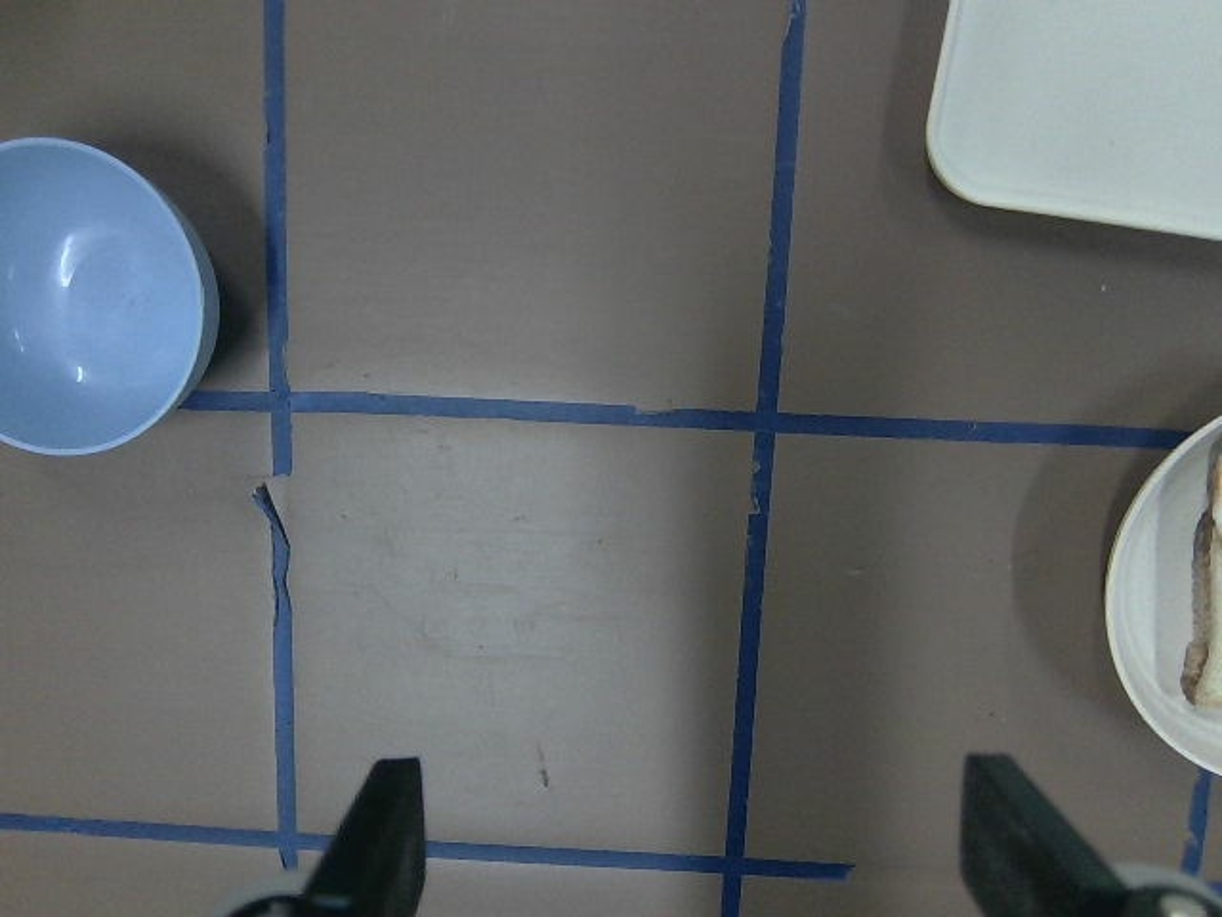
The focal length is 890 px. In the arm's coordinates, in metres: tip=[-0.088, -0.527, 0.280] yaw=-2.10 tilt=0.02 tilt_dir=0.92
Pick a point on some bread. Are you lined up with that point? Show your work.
Bread: at (1198, 658)
Where the gripper would land: (658, 514)
Error right in the image ≈ 0.261 m
Error up in the image ≈ -0.074 m
Image right, in the arm's axes = (cos(yaw), sin(yaw)) = (cos(-2.10), sin(-2.10)) = (-0.505, -0.863)
Image up, in the arm's axes = (-sin(yaw), cos(yaw)) = (0.863, -0.505)
Move = error right · image right + error up · image up = 0.261 · (-0.505, -0.863) + (-0.074) · (0.863, -0.505) = (-0.196, -0.188) m
Target = tip + move = (-0.088, -0.527) + (-0.196, -0.188) = (-0.284, -0.715) m
Distance to move = √((-0.196)² + (-0.188)²) = 0.272 m
Lined up (within 0.02 m)? 0.272 ≥ 0.02, so no
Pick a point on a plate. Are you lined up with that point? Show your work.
Plate: at (1148, 597)
Where the gripper would land: (658, 514)
Error right in the image ≈ 0.239 m
Error up in the image ≈ -0.044 m
Image right, in the arm's axes = (cos(yaw), sin(yaw)) = (cos(-2.10), sin(-2.10)) = (-0.505, -0.863)
Image up, in the arm's axes = (-sin(yaw), cos(yaw)) = (0.863, -0.505)
Move = error right · image right + error up · image up = 0.239 · (-0.505, -0.863) + (-0.044) · (0.863, -0.505) = (-0.159, -0.184) m
Target = tip + move = (-0.088, -0.527) + (-0.159, -0.184) = (-0.247, -0.711) m
Distance to move = √((-0.159)² + (-0.184)²) = 0.243 m
Lined up (within 0.02 m)? 0.243 ≥ 0.02, so no
